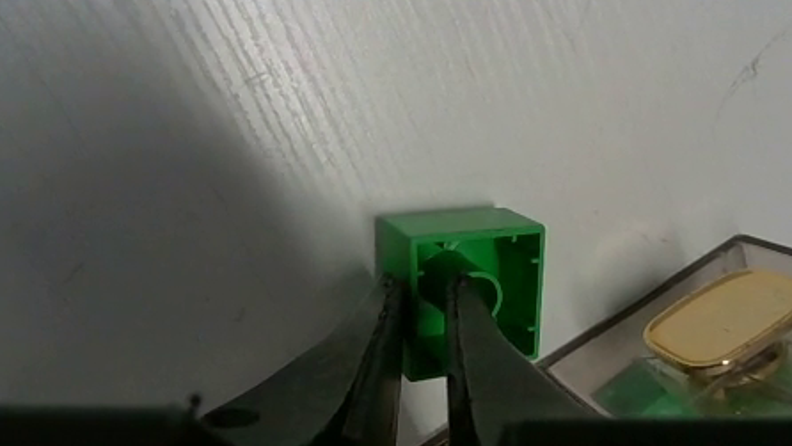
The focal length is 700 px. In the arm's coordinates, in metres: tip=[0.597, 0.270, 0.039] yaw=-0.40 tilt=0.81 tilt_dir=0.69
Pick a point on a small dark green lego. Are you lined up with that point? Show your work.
Small dark green lego: at (492, 246)
Going straight down, the gripper lands at: (425, 288)
Offset right in the picture ≈ 0.016 m
Offset up in the picture ≈ 0.008 m
Picture right, in the arm's axes = (cos(yaw), sin(yaw)) = (cos(-0.40), sin(-0.40)) = (0.921, -0.389)
Picture up, in the arm's axes = (-sin(yaw), cos(yaw)) = (0.389, 0.921)
Move = offset right × picture right + offset up × picture up = 0.016 × (0.921, -0.389) + 0.008 × (0.389, 0.921) = (0.018, 0.001) m
New position = tip + move = (0.597, 0.270) + (0.018, 0.001) = (0.615, 0.271) m
Distance to move = √(0.018² + 0.001²) = 0.018 m
Lined up (within 0.02 m)? 0.018 < 0.02, so yes
